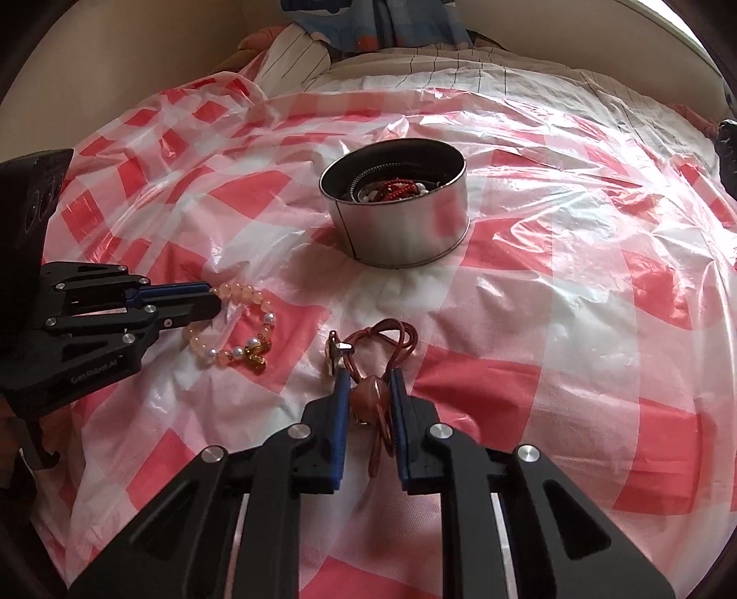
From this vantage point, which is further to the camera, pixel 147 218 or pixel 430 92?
pixel 430 92

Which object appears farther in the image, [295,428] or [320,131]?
[320,131]

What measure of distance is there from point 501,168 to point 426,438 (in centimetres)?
23.2

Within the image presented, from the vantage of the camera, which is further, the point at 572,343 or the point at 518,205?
the point at 518,205

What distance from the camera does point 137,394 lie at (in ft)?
0.441

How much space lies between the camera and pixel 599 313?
11.3cm

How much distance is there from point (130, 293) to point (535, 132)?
1.405 feet

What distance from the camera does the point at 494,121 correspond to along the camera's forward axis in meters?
0.281

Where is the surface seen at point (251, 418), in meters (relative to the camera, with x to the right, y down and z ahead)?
(-0.058, 0.053, 0.123)

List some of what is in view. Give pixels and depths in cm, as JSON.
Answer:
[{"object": "amber pendant", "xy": [369, 399], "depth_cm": 10.5}]

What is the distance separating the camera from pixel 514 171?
203mm

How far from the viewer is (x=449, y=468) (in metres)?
0.063

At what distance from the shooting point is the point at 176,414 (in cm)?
12.9

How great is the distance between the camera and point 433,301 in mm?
148

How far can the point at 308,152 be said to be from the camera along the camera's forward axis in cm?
24.3

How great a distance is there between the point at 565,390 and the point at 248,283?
186 mm

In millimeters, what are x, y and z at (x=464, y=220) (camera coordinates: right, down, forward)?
(61, -58, 170)

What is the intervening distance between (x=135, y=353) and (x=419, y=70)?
70.9cm
